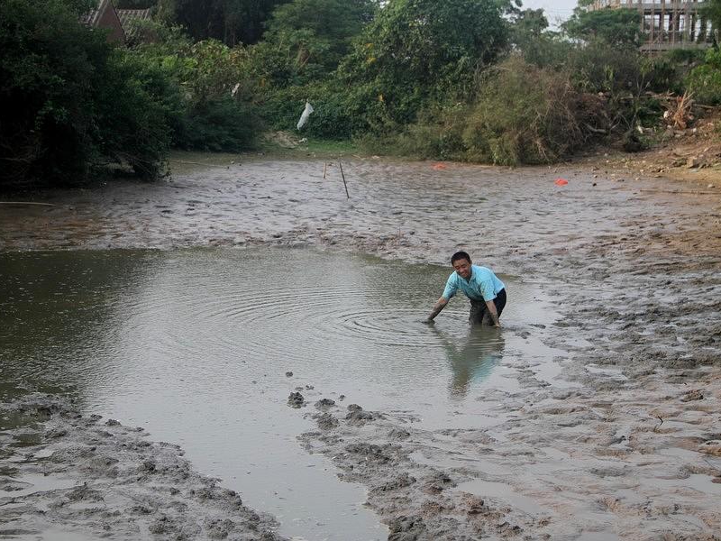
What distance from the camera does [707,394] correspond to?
7098mm

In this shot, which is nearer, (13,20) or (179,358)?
(179,358)

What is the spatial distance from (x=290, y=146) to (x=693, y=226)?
61.3 ft

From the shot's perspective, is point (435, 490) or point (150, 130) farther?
point (150, 130)

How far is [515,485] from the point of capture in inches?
219

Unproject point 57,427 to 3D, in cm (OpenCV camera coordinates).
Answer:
(-211, 109, 650)

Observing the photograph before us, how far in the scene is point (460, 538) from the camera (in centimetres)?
485

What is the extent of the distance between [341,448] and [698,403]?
2703 millimetres

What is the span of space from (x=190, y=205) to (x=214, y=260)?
475cm

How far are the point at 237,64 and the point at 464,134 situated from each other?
11.9 m

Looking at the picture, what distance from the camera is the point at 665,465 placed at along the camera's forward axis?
5.78 metres

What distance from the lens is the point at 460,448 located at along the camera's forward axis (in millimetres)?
6228

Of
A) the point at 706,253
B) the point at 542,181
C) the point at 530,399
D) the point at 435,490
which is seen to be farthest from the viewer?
the point at 542,181

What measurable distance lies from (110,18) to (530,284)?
3316cm

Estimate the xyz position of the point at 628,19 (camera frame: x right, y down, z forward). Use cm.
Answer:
(1367, -1280, 4795)

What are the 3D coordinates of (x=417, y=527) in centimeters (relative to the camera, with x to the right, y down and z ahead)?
(30, 136, 498)

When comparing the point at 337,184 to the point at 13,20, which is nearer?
the point at 13,20

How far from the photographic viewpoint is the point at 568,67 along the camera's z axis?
91.6ft

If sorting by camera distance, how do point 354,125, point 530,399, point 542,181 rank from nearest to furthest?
point 530,399 < point 542,181 < point 354,125

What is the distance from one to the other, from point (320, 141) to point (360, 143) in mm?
2609

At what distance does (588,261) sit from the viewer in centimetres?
1283

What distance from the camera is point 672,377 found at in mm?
7610

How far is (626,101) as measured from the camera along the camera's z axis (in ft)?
91.1
